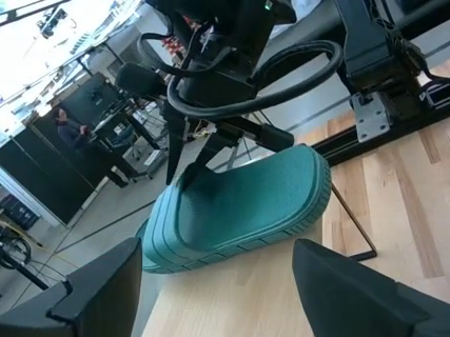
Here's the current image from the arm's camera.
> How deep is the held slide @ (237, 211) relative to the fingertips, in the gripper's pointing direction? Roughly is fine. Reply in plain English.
Along where the gripper points, the separation between its tips and the held slide @ (237, 211) is 22 cm.
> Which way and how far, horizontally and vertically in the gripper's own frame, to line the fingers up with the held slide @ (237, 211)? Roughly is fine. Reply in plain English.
The in-plane displacement from the gripper axis to the held slide @ (237, 211) amounts to 4 cm to the right and 8 cm down.
